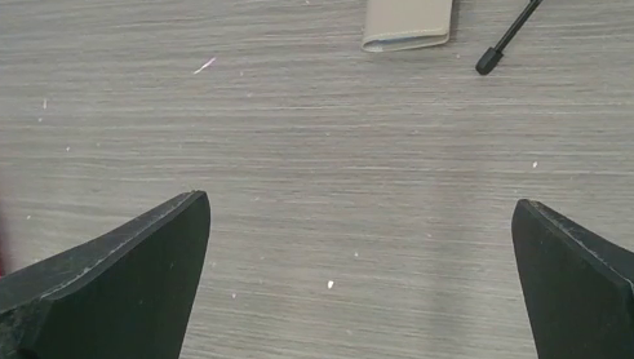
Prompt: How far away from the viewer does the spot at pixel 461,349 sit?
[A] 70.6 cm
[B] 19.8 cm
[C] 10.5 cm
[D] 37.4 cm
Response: [D]

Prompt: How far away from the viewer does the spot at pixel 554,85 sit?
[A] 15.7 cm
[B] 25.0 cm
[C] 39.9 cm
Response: [C]

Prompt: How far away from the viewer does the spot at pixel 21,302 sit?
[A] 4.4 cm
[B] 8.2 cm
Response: [B]

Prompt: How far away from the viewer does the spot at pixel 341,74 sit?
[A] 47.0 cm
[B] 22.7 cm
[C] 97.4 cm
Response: [A]

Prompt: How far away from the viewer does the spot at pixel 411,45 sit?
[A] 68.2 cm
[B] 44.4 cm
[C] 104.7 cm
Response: [B]

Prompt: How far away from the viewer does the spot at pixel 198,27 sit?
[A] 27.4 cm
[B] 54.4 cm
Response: [B]

